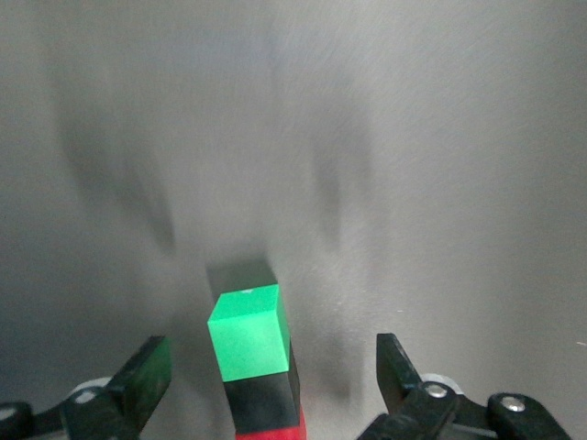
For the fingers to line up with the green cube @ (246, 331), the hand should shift 1.2 cm to the left.
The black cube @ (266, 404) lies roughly 2.4 cm from the fingertips.
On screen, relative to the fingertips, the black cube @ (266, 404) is lower.
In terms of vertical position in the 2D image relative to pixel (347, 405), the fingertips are further up.
